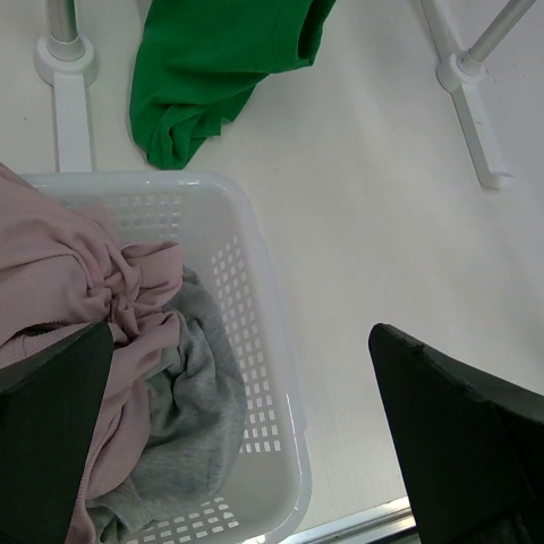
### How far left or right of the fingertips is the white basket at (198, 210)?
41 millimeters to the left

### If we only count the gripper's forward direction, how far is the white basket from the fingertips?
Approx. 190 millimeters

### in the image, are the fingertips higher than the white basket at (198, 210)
No

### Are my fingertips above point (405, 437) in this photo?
Yes

